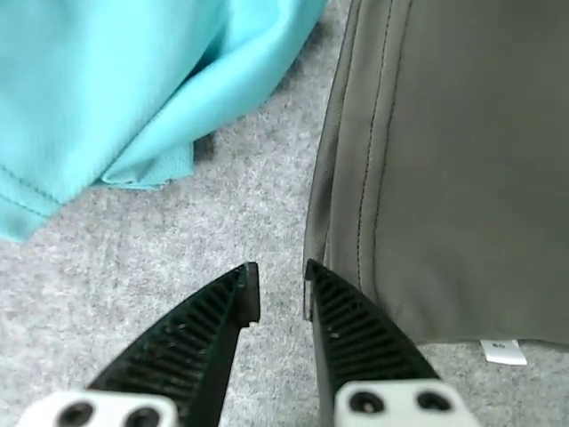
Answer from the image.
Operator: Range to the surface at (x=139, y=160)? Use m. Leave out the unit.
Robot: 0.127
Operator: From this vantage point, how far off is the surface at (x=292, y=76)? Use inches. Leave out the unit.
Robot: 6.0
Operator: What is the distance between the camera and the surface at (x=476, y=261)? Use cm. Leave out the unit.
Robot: 16.0
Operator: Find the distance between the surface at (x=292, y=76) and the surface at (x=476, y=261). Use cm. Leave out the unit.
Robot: 10.2
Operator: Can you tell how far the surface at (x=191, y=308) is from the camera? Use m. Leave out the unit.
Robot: 0.104
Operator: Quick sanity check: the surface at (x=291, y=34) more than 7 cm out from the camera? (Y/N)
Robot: Y
